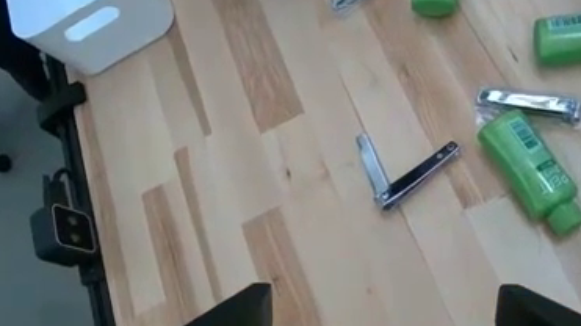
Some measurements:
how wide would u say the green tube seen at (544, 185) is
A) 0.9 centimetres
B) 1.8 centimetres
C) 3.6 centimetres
C) 3.6 centimetres
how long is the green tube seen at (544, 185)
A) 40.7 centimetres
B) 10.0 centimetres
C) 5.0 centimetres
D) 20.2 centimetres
B) 10.0 centimetres
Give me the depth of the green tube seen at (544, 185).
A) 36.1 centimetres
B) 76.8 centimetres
A) 36.1 centimetres
